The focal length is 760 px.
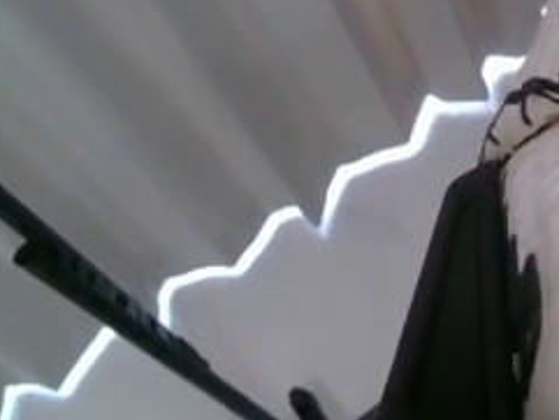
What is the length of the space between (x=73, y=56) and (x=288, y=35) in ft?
1.16

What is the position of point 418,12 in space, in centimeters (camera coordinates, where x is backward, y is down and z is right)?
(-141.5, -37.6, 26.6)

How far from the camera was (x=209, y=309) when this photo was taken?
155.4 cm

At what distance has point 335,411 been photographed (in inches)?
51.20

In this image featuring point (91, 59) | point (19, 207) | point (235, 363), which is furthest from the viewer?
point (235, 363)

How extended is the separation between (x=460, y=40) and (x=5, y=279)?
96.2 centimetres

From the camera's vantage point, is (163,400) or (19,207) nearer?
(19,207)

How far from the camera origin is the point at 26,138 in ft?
4.28

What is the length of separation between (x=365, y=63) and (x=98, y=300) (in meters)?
0.86

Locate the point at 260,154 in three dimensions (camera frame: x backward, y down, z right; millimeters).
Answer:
(-1486, -106, -28)

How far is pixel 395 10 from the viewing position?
4.618 ft

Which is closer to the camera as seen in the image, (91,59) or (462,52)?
(91,59)

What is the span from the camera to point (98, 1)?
3.918ft

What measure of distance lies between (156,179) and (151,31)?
0.959 feet

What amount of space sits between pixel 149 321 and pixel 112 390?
0.78 meters

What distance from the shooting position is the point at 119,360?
1.57 meters

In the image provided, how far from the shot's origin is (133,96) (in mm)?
1319

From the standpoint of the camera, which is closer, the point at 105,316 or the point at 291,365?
the point at 105,316

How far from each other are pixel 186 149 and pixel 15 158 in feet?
0.91

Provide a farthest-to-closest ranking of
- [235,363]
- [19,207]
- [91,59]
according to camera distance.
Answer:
[235,363] > [91,59] > [19,207]

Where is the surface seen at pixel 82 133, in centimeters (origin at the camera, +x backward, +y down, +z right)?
(-133.0, -12.5, -31.1)

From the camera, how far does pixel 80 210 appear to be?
1431mm

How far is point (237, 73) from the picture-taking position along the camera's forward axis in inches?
53.53
